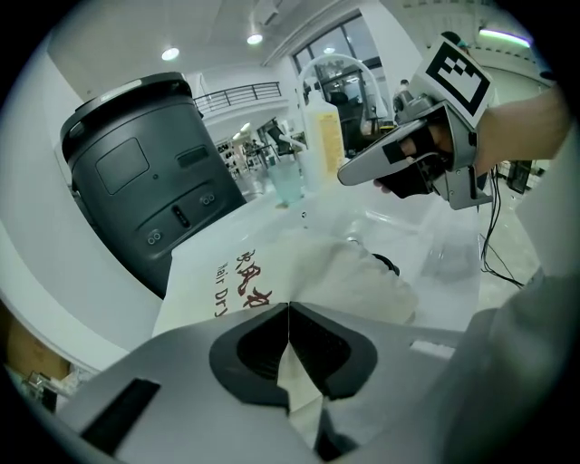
Query: Pixel (362, 141) or pixel (208, 173), which one's closer?
Result: Pixel (208, 173)
Query: Pixel (264, 126) or pixel (311, 119), which one's closer?
Result: Pixel (311, 119)
Query: Pixel (395, 218) or pixel (170, 275), which one's closer?
Result: Pixel (170, 275)
